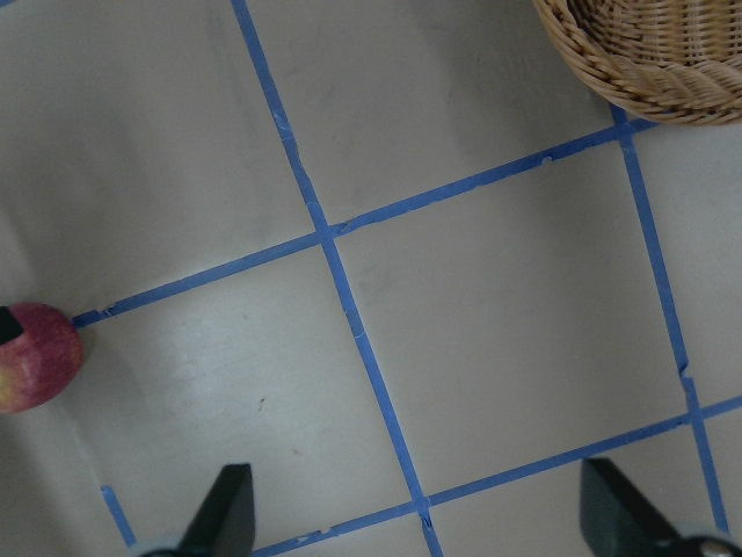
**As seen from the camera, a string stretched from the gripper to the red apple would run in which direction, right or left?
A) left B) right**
A

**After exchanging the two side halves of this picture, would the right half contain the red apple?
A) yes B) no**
A

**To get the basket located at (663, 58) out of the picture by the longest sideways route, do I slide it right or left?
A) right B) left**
B

